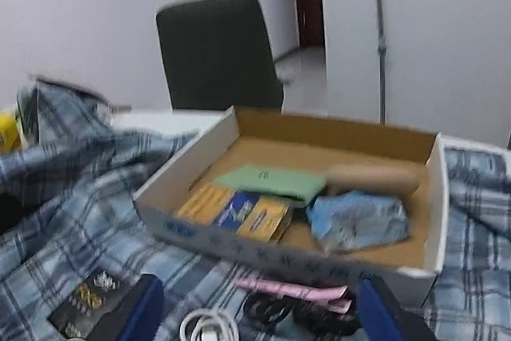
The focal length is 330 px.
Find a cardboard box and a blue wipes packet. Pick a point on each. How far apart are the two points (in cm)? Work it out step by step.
Cardboard box: at (246, 137), depth ≈ 40.9 cm
Blue wipes packet: at (354, 220), depth ≈ 24.4 cm
Offset across the image ≈ 12.5 cm
Depth offset = 40.9 - 24.4 = 16.5 cm
Straight-line distance = √(offset across the image² + depth offset²) = √(12.5² + 16.5²) = 20.7 cm
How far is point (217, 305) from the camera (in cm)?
22.3
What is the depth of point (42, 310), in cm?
22.2
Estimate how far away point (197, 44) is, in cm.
99.6
